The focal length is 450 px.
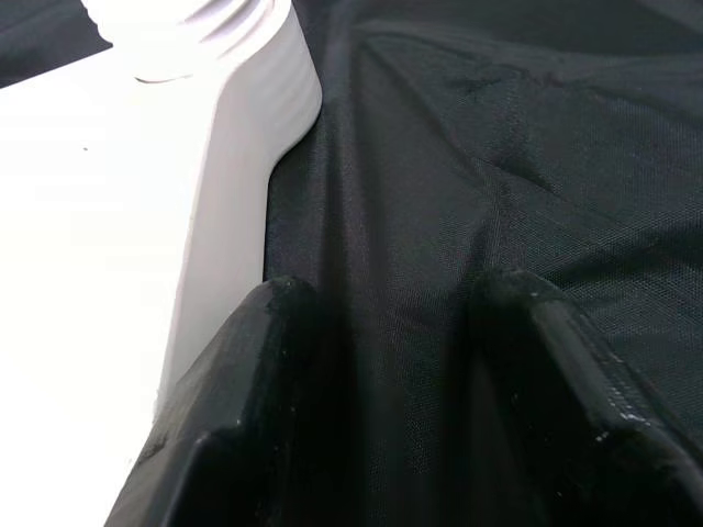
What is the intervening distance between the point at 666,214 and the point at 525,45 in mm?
75

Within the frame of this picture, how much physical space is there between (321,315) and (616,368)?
55 mm

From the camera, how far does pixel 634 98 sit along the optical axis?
0.12 m

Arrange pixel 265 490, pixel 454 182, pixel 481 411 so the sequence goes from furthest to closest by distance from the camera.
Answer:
pixel 454 182 > pixel 481 411 > pixel 265 490

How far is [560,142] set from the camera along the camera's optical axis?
0.12m

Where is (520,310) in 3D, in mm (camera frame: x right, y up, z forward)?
(28, -8, 77)

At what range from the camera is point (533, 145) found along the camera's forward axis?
0.396 ft

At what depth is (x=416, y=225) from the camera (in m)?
0.12

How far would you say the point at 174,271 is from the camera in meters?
0.08

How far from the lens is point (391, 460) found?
8.6 cm

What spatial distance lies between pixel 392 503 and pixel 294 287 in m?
0.04

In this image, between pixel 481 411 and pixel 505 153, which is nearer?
pixel 481 411

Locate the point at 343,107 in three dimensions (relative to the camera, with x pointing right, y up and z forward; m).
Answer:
(-0.004, 0.052, 0.147)

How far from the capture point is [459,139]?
12.9 cm

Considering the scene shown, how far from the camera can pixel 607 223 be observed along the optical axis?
0.343 ft

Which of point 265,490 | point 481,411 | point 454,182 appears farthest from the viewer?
point 454,182

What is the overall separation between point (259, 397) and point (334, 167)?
86 millimetres

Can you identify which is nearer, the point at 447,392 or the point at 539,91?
the point at 447,392

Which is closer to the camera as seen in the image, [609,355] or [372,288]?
[609,355]

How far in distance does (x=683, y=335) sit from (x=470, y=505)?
2.19 inches

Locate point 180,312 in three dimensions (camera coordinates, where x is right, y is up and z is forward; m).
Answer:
(-0.031, -0.008, 0.077)

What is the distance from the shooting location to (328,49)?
6.56 inches
